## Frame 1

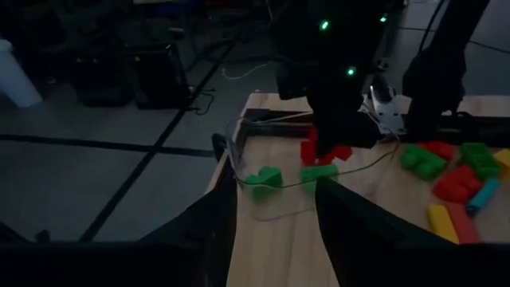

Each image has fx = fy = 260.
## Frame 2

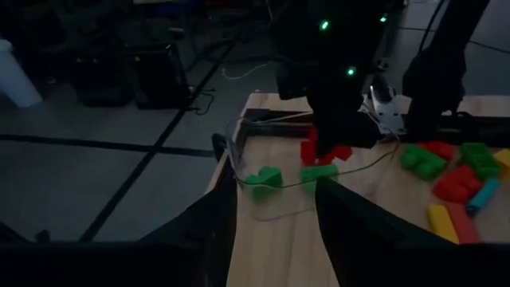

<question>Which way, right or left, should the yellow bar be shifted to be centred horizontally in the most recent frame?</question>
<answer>left</answer>
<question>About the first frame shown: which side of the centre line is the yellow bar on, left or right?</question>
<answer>right</answer>
